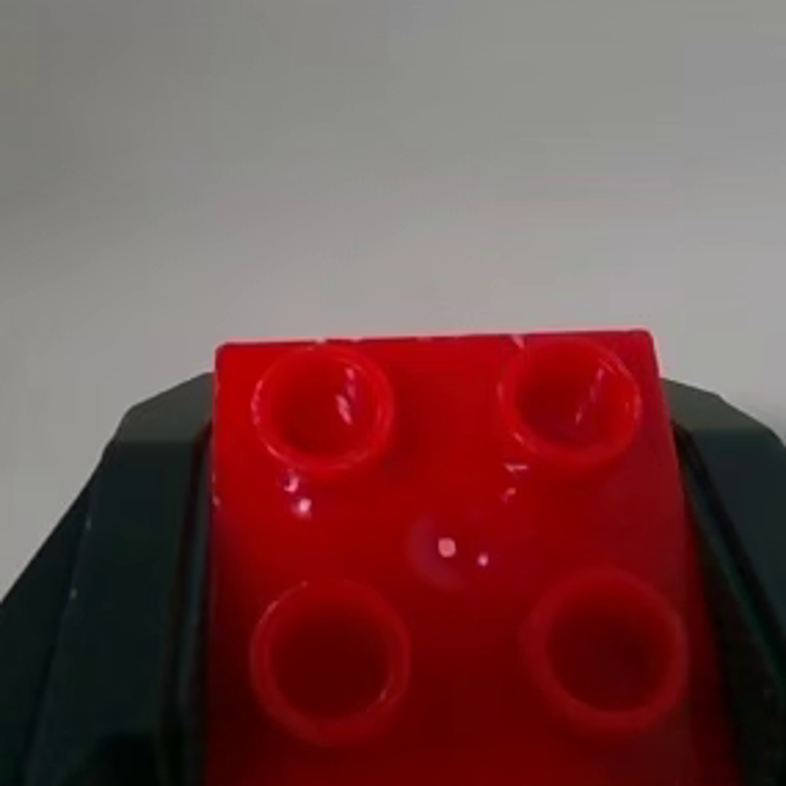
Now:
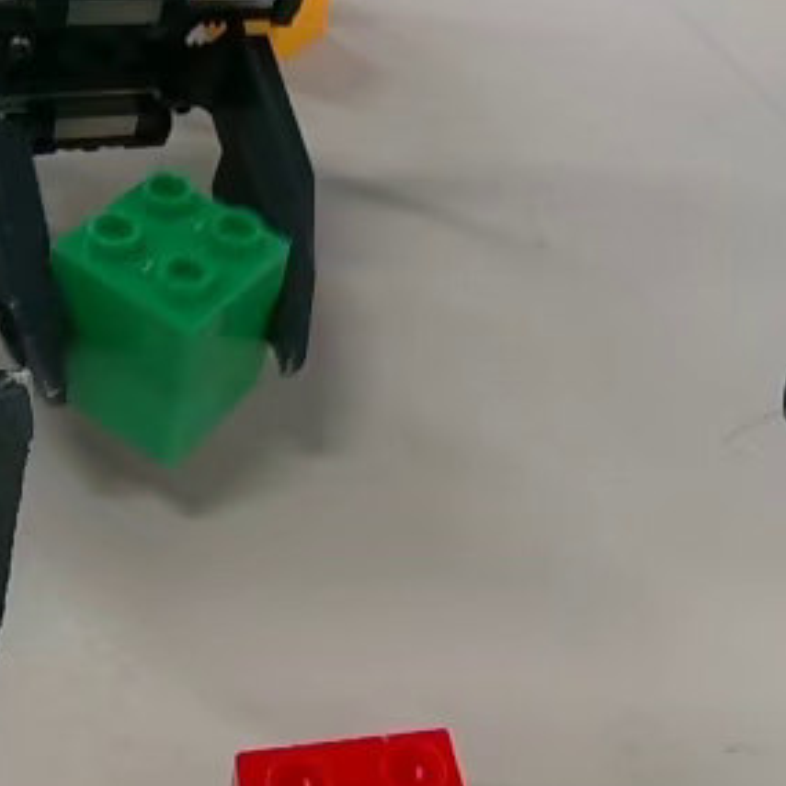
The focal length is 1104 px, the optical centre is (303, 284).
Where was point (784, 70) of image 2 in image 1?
out of view
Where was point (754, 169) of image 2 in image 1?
out of view
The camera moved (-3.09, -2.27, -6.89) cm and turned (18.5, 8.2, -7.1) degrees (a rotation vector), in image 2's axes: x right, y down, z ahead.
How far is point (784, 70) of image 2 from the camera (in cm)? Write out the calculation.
Match in image 1: out of view, so can't triangulate
Depth ≈ 41.6 cm
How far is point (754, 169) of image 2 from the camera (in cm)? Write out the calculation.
Match in image 1: out of view, so can't triangulate
Depth ≈ 35.5 cm
